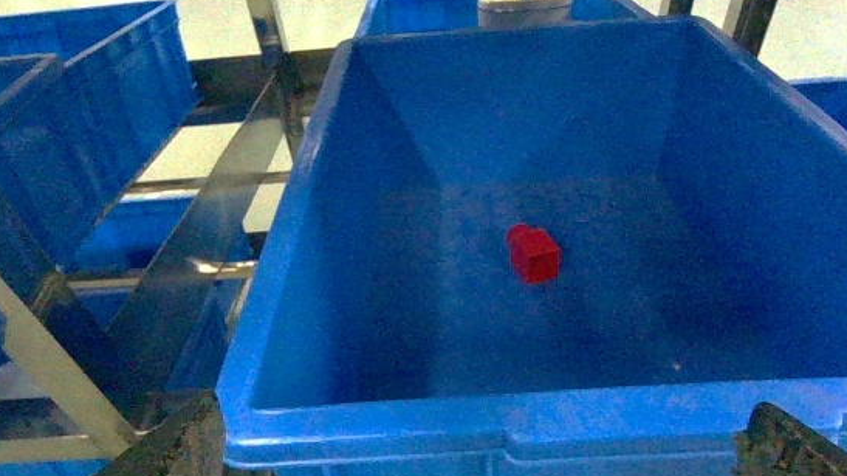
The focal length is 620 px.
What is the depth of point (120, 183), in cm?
77.7
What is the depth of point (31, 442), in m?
0.464
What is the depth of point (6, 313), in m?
0.361
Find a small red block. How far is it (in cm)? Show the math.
Position in the image: (533, 253)
Edges: (527, 224), (544, 283)
Size in pixels = sqrt((544 - 527)^2 + (283 - 224)^2) = 61 px
True size ≈ 5.8 cm
Depth = focal length * true size / size in pixels = 620 * 5.8 / 61 = 59.0 cm
